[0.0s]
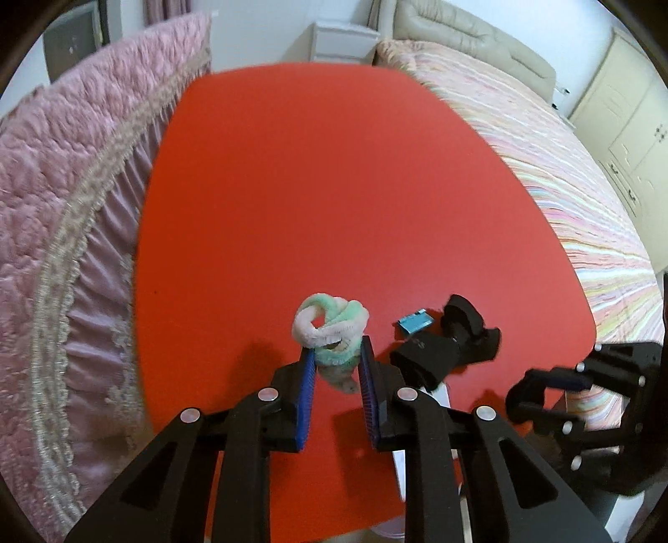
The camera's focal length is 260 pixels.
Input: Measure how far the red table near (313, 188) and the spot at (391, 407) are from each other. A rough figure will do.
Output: Approximately 0.22 metres.
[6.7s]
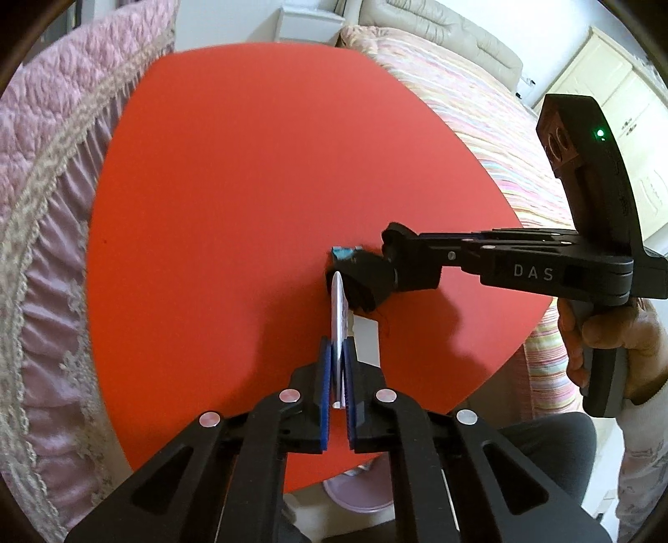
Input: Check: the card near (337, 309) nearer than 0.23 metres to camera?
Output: yep
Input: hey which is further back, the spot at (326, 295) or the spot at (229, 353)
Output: The more distant is the spot at (326, 295).
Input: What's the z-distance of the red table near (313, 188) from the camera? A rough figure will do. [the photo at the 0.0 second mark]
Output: The red table near (313, 188) sits about 0.24 metres away.
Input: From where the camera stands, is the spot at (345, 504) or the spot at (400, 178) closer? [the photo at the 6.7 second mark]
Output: It looks like the spot at (400, 178) is nearer.
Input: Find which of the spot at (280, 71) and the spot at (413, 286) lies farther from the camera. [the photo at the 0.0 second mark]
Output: Looks like the spot at (280, 71).
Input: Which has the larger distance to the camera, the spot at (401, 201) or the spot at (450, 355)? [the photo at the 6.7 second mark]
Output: The spot at (401, 201), it's more distant.
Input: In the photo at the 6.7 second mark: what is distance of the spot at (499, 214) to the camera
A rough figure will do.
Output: Around 0.31 metres.
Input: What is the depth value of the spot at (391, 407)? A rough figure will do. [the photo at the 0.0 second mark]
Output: The spot at (391, 407) sits about 0.08 metres away.
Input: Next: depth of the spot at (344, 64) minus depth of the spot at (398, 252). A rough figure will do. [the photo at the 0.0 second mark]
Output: 0.24 metres, approximately.
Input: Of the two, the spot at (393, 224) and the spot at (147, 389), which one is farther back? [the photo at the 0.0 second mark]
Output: The spot at (393, 224), it's more distant.
